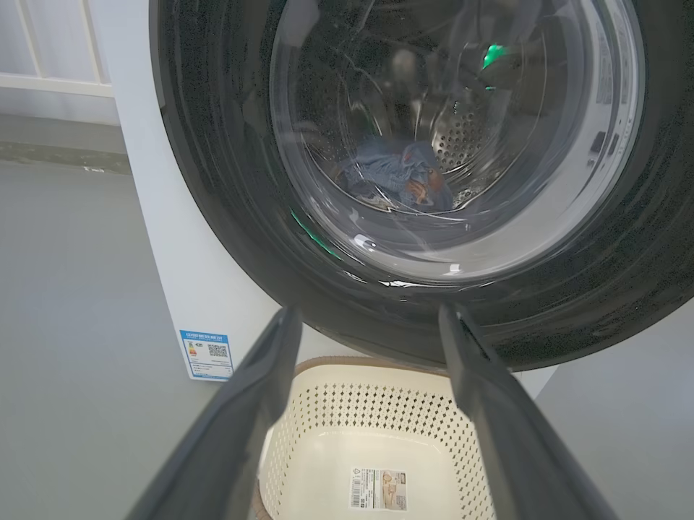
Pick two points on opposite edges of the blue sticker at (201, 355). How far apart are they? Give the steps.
True size ≈ 6.4 cm
Opposite edges: (185, 354), (231, 357)
Size in pixels = √((231 - 185)² + (357 - 354)²) = 46 px
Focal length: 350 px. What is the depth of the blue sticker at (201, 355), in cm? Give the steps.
Depth = focal length × true size / size in pixels = 350 × 6.4 / 46 = 48.7 cm
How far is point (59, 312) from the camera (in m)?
0.596
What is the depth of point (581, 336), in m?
0.309
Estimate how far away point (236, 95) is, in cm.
28.9
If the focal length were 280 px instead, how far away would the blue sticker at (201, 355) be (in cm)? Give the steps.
Depth = focal length × true size / size in pixels = 280 × 6.4 / 46 = 39.0 cm
